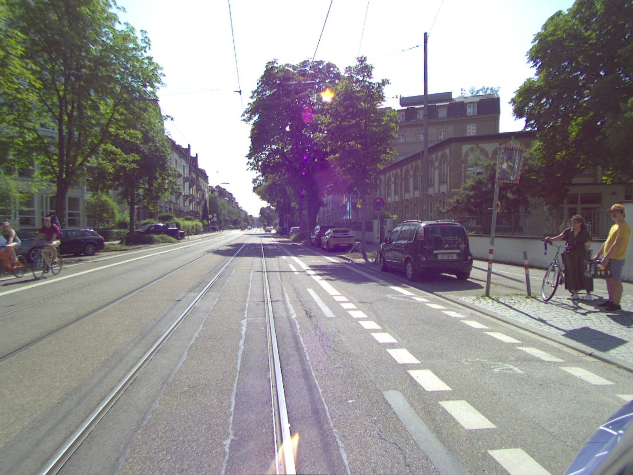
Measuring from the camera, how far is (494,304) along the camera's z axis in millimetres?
7825

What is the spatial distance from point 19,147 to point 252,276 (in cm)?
1976

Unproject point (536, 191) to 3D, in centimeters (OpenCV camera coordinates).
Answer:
(1212, -244, 2232)

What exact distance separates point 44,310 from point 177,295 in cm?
242

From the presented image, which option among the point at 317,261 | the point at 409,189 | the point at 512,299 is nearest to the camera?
the point at 512,299

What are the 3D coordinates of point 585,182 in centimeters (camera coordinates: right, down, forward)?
(1729, -341, 2616)

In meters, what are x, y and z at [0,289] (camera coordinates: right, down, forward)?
(-7.81, 1.24, 9.34)

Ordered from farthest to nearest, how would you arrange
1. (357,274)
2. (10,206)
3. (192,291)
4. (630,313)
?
(10,206), (357,274), (192,291), (630,313)

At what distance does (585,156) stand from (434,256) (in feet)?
49.2

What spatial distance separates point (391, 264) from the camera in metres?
12.6

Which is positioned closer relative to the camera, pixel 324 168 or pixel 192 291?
pixel 192 291

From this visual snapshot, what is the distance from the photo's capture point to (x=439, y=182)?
111ft

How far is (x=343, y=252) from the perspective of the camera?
23.2m

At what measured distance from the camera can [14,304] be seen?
7227 millimetres

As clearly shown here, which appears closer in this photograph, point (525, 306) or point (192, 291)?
point (525, 306)

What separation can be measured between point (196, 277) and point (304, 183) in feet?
81.5

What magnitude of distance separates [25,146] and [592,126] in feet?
106

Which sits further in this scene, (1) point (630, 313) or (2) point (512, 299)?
(2) point (512, 299)

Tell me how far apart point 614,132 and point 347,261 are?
38.3 feet

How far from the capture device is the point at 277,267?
14109mm

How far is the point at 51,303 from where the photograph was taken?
7389mm

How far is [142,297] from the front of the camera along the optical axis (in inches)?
317

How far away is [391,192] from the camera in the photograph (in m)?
46.3
